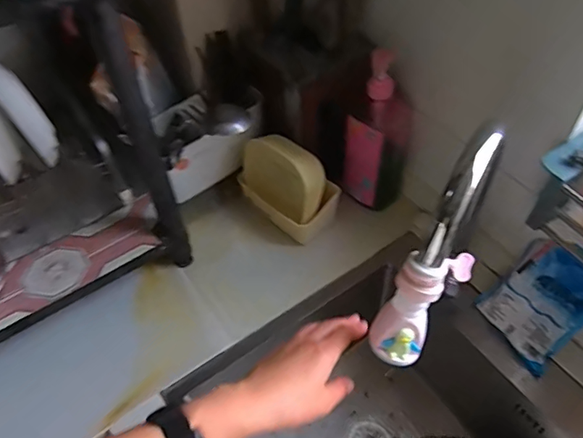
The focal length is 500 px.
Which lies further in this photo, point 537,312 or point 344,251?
point 344,251

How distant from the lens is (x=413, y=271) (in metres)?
0.424

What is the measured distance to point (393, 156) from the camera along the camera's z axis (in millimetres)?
763

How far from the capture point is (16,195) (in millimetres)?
715

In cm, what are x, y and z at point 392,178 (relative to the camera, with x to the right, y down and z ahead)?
(16.3, -6.5, 80.6)

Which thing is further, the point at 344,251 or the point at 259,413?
the point at 344,251

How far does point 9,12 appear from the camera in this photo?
417mm

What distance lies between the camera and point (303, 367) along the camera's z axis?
17.26 inches

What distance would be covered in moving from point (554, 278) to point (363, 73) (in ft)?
1.276

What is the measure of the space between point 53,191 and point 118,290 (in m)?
0.173

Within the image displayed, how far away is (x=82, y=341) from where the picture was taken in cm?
71.7

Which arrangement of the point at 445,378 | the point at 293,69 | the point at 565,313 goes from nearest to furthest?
the point at 565,313 → the point at 293,69 → the point at 445,378

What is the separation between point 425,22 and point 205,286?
0.538m

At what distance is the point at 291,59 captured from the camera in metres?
0.724

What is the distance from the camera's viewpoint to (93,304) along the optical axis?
0.731m

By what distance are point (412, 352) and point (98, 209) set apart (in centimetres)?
51.5

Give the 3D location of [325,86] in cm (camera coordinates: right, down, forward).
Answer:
(5.0, -19.3, 73.3)

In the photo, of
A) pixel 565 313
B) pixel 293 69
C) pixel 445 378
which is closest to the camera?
pixel 565 313

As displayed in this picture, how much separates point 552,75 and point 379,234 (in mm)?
374

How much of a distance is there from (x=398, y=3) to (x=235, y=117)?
1.085 feet

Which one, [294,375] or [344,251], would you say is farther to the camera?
[344,251]

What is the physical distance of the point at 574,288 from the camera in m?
0.638

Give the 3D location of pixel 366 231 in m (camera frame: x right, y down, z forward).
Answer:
(0.129, 0.022, 0.856)
